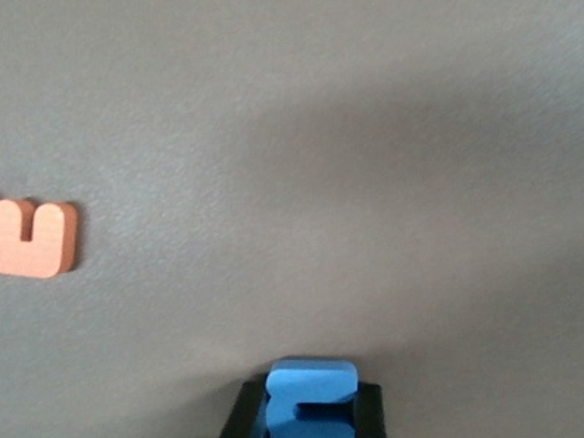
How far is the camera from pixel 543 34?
0.486 feet

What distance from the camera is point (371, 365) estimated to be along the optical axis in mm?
160

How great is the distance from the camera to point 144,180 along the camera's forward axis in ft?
0.526

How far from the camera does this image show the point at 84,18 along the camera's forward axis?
15.8 cm

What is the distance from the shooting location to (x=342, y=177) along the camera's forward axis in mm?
156

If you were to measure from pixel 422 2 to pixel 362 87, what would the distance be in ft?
0.092

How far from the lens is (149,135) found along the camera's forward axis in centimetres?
15.9

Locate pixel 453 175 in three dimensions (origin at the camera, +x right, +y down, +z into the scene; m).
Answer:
(0.044, -0.012, 0.153)

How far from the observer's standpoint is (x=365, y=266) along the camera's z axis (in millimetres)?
157

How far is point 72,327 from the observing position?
16.6 centimetres

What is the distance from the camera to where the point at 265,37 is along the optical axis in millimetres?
154

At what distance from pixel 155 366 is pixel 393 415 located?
2.71 inches

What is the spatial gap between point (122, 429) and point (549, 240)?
132mm

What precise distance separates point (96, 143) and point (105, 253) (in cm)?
3.0

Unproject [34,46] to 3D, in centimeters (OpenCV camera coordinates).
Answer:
(-6.9, -4.7, 16.0)

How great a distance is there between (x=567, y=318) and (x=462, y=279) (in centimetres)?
3.2

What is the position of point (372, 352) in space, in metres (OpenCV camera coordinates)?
(0.023, 0.037, 0.159)

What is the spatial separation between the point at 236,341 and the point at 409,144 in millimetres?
73
